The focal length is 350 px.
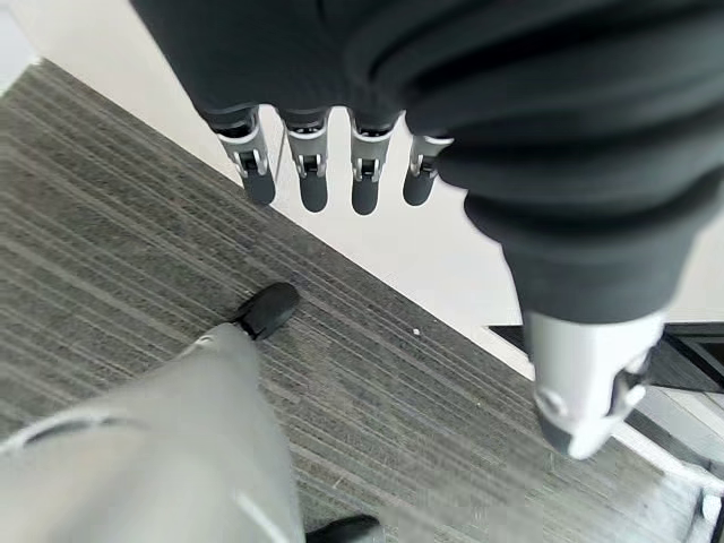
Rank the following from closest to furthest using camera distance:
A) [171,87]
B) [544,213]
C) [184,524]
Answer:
[544,213], [184,524], [171,87]

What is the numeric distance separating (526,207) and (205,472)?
189 millimetres

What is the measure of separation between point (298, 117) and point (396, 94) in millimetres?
66

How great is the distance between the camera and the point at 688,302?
31.1 cm

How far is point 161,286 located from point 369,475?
0.470 meters

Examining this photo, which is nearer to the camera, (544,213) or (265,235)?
(544,213)

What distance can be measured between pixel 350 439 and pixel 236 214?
43.3cm

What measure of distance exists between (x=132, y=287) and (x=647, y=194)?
62.9cm

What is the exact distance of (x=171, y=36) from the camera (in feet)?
0.224

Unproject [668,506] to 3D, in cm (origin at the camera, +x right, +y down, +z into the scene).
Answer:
(72.9, 52.1, 83.8)

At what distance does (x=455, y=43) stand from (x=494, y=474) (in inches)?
31.06

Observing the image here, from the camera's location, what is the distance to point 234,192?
23.44 inches

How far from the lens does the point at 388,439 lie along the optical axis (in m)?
0.637

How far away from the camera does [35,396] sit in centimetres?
49.7

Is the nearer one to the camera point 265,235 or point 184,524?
point 184,524

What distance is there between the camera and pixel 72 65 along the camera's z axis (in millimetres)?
535

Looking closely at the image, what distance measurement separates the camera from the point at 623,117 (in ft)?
0.156

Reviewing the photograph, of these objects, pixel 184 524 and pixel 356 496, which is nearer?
pixel 184 524

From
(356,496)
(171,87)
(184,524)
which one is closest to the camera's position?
(184,524)

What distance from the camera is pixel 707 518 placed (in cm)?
87.7

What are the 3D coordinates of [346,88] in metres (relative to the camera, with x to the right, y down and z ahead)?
(-0.004, -0.042, 0.074)

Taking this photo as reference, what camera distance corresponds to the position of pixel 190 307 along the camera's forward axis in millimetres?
560

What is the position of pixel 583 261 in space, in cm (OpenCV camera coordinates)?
(3.8, -0.5, 6.3)
